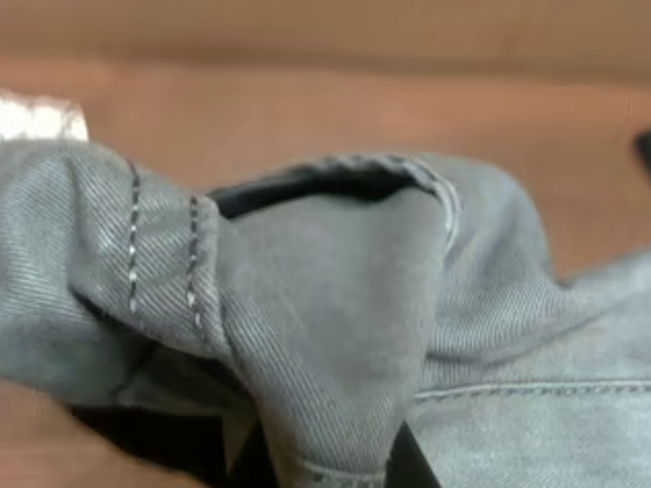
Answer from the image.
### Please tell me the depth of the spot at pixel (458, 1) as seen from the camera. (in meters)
Roughly 0.652 meters.

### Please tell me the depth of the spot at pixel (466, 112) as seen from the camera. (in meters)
Roughly 0.734 meters.

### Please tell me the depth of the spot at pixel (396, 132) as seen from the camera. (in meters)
Roughly 0.706 meters.

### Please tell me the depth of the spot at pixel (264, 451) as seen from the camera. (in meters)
Roughly 0.077 meters.

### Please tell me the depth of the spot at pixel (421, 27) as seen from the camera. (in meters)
Roughly 0.683 meters.

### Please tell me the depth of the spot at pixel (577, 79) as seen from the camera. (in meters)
Roughly 0.787 meters.

